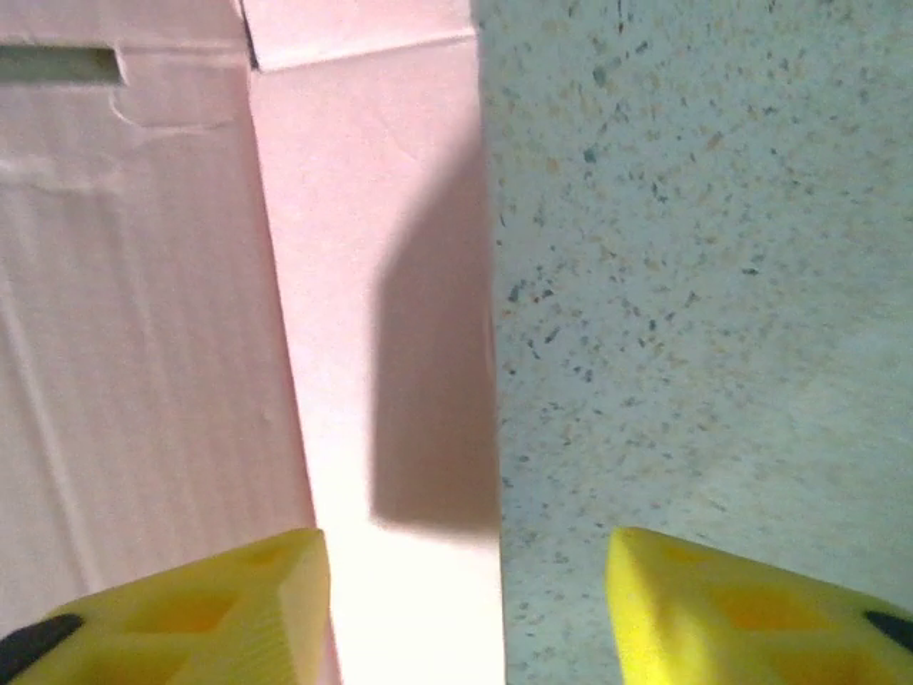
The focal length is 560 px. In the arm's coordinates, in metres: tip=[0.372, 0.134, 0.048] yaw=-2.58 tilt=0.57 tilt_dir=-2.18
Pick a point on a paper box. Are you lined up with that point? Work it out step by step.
Paper box: pixel (143, 286)
Where the gripper would land: (413, 501)
Error right in the image ≈ -0.042 m
Error up in the image ≈ 0.044 m
Image right, in the arm's axes = (cos(yaw), sin(yaw)) = (cos(-2.58), sin(-2.58)) = (-0.846, -0.533)
Image up, in the arm's axes = (-sin(yaw), cos(yaw)) = (0.533, -0.846)
Move = error right × image right + error up × image up = -0.042 × (-0.846, -0.533) + 0.044 × (0.533, -0.846) = (0.059, -0.015) m
Target = tip + move = (0.372, 0.134) + (0.059, -0.015) = (0.431, 0.119) m
Length of the move = √(0.059² + (-0.015)²) = 0.061 m
Lined up (within 0.02 m)? 0.061 ≥ 0.02, so no
